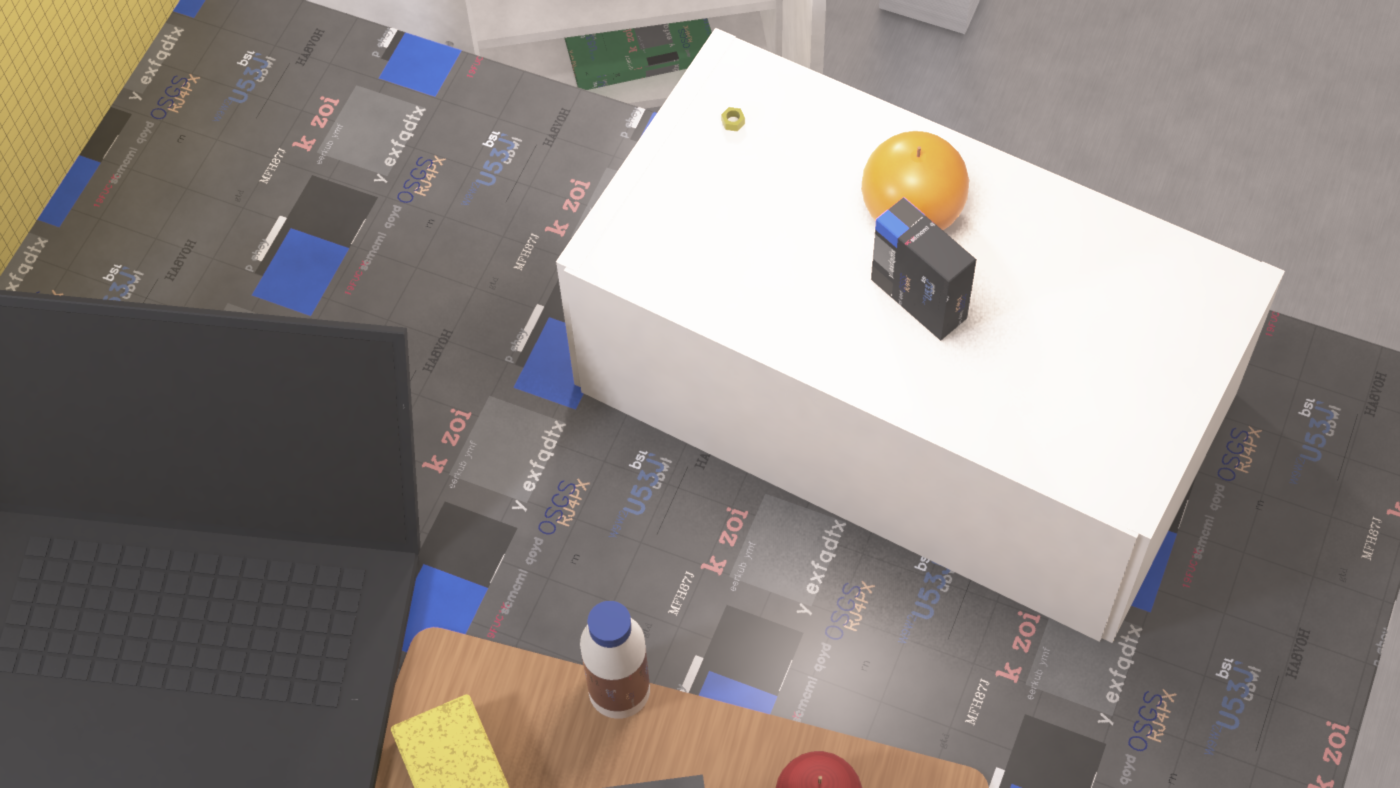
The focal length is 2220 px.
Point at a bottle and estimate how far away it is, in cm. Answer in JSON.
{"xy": [615, 661], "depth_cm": 155.4}
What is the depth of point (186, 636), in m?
1.67
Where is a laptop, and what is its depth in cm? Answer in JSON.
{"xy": [200, 545], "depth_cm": 170.4}
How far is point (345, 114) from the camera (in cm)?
191.5
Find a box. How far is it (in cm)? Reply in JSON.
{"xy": [922, 268], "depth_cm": 152.9}
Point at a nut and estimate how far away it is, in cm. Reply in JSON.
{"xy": [734, 124], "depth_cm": 166.5}
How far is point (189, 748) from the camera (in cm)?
162.5
